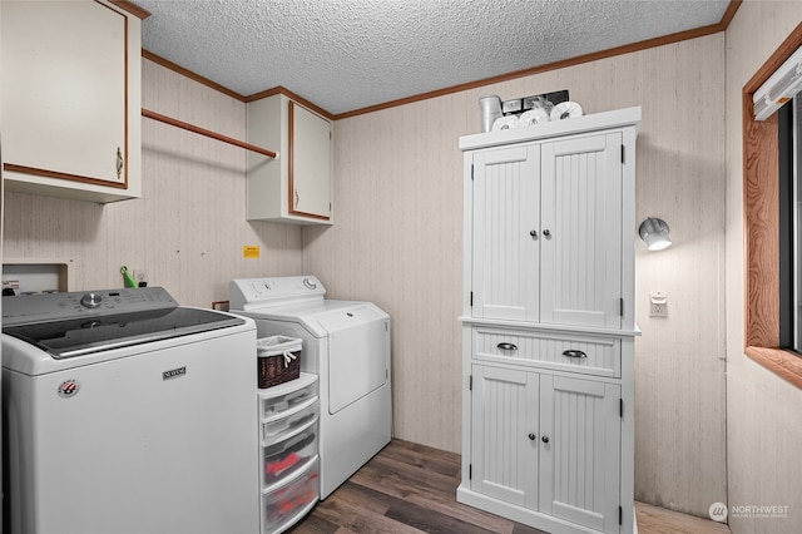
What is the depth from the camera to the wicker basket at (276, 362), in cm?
199.6
